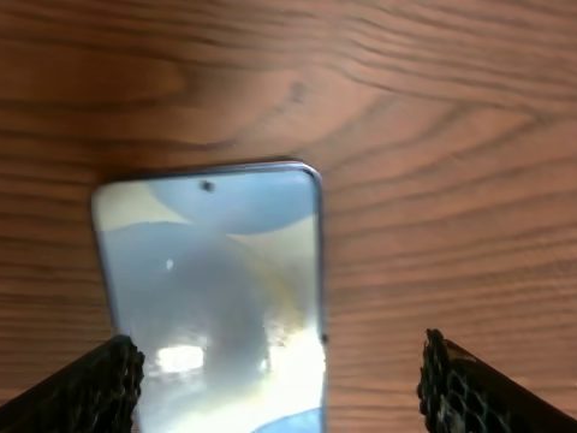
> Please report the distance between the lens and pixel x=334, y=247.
roughly 15.2 cm
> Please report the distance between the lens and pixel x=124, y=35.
roughly 11.9 cm
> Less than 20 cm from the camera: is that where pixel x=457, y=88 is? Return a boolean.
true
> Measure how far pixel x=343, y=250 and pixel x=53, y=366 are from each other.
roughly 11.9 cm
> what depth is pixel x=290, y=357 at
roughly 15.6 cm
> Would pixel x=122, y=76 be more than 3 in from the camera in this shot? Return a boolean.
true
